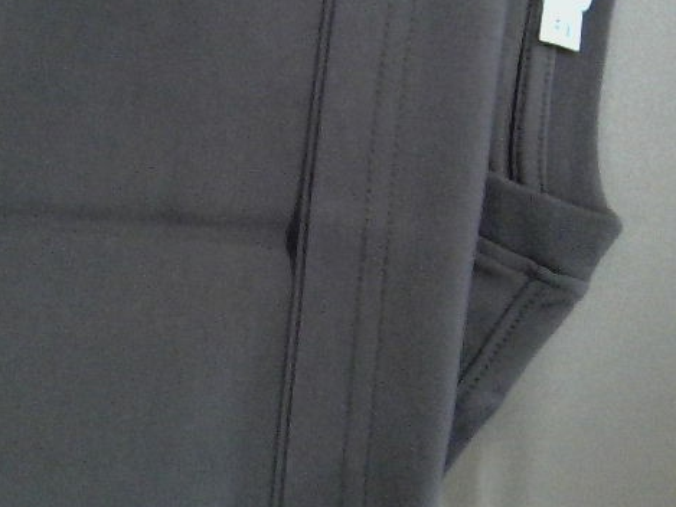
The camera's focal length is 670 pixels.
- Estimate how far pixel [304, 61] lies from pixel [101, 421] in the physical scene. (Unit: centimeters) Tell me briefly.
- Between pixel [101, 421] and pixel [304, 61], the distance is 10.6 cm.
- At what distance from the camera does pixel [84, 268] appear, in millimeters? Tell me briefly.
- The camera is separated from pixel [84, 268] by 164 mm.
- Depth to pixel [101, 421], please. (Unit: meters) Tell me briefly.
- Pixel [101, 421] sits 0.165 m from the camera.
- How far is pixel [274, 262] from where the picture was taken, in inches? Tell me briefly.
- Seen from the camera, pixel [274, 262] lies at a depth of 6.8 in.
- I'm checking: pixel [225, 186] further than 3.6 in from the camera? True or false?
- true
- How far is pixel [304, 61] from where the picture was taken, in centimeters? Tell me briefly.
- Looking through the camera, pixel [304, 61] is about 17.3 cm away.
